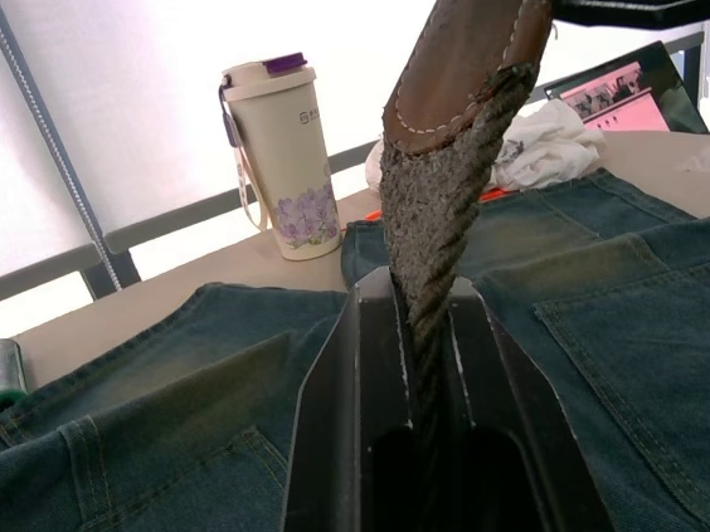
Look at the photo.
From this vantage point, how far off is the belt at 450,165? I need it in centimeters. Round it. Spell it out. -> seven centimetres
Say the depth of the point at 146,481. I need it in centimeters. Round it. Spell it out. -> twenty-six centimetres
What distance is the point at 72,385 from the camera at? I need it in centimeters. Round it. Spell it out. -> thirty-seven centimetres
How far are the point at 146,481 and the belt at 450,165 from each other? I need it in centimeters. Round it. Spell it out. -> twenty-six centimetres
Not the pixel distance, the real one: how far is the point at 598,457 from the point at 101,136? I need it in centimeters. Round it. Spell it out. -> sixty-seven centimetres
The point at 40,235 is how far from the camera? I need it in centimeters. Round it. Spell it out. -> sixty-two centimetres
